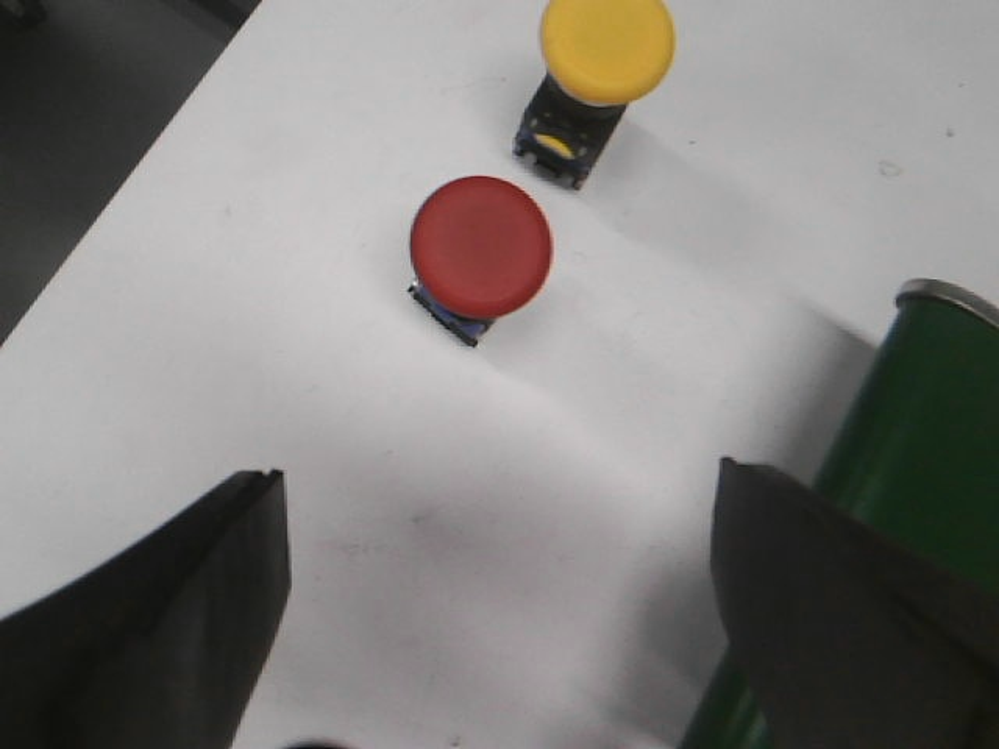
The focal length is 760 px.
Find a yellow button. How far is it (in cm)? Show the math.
Pixel: (609, 47)
Endpoints: (543, 52), (673, 52)
Size in the image = 673 - 543 = 130 px
True size ≈ 3.6 cm
Depth = focal length * true size / size in the image = 760 * 3.6 / 130 = 21.0 cm
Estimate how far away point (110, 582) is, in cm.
7.9
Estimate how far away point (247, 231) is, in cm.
27.5
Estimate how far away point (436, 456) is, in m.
0.269
